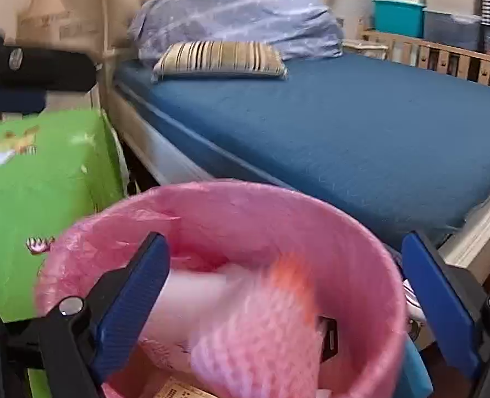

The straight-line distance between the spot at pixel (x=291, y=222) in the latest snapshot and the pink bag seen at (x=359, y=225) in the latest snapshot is 7 centimetres.
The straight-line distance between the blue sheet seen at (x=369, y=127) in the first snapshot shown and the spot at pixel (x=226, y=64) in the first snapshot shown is 69 centimetres.
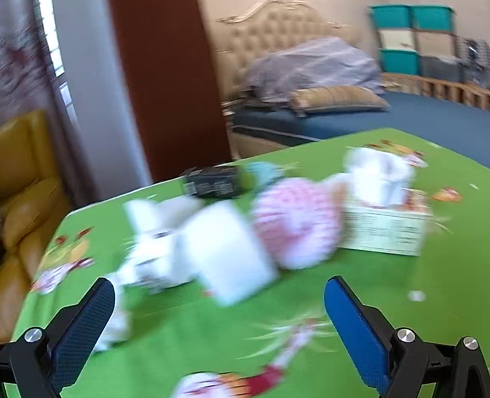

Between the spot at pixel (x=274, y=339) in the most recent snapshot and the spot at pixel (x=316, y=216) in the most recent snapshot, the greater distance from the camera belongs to the spot at pixel (x=316, y=216) in the most recent snapshot.
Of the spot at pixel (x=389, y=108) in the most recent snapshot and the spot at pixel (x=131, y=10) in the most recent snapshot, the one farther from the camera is the spot at pixel (x=389, y=108) in the most recent snapshot.
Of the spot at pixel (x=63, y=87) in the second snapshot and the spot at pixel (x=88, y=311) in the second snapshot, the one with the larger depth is the spot at pixel (x=63, y=87) in the second snapshot.
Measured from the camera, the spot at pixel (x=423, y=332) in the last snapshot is 15 centimetres away.
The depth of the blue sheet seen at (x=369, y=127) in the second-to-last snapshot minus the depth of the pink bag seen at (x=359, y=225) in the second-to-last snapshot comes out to 62 centimetres.
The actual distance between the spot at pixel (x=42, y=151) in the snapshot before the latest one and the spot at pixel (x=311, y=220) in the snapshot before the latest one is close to 37 centimetres.
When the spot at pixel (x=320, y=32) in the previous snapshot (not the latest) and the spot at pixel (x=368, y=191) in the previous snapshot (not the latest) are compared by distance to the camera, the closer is the spot at pixel (x=368, y=191) in the previous snapshot (not the latest).
